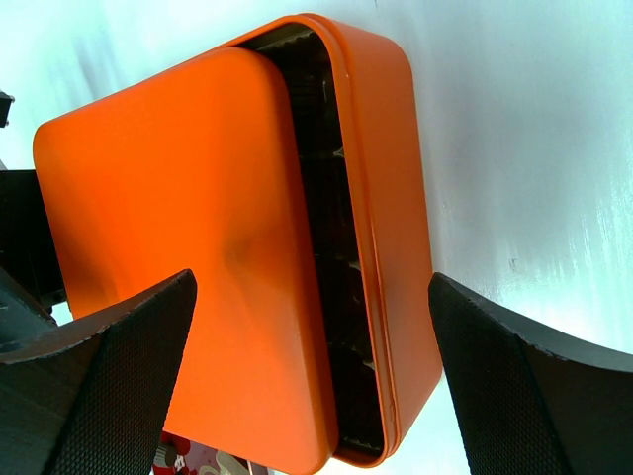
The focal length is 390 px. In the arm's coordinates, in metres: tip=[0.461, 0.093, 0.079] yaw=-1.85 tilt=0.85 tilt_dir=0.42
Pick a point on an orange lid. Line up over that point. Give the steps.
Orange lid: at (170, 175)
Going straight down, the gripper lands at: (310, 283)
Error right in the image ≈ -0.065 m
Error up in the image ≈ 0.038 m
Image right, in the arm's axes = (cos(yaw), sin(yaw)) = (cos(-1.85), sin(-1.85)) = (-0.276, -0.961)
Image up, in the arm's axes = (-sin(yaw), cos(yaw)) = (0.961, -0.276)
Move = error right × image right + error up × image up = -0.065 × (-0.276, -0.961) + 0.038 × (0.961, -0.276) = (0.054, 0.052) m
Goal = tip + move = (0.461, 0.093) + (0.054, 0.052) = (0.515, 0.145) m
Length of the move = √(0.054² + 0.052²) = 0.075 m
Already lined up (within 0.02 m)? 0.075 ≥ 0.02, so no
